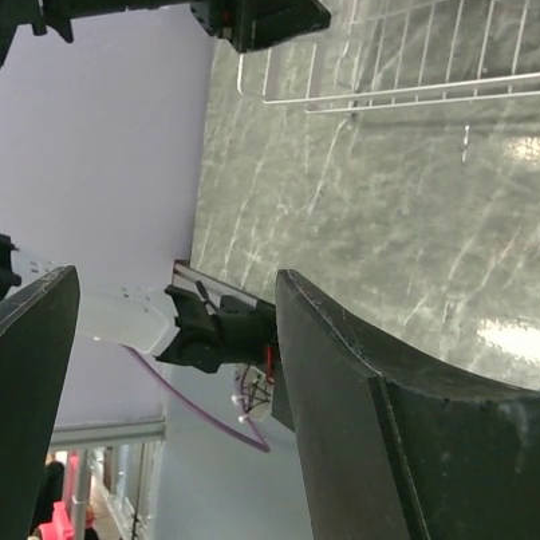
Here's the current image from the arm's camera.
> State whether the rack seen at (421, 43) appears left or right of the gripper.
right
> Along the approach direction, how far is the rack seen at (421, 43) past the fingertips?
0.351 m
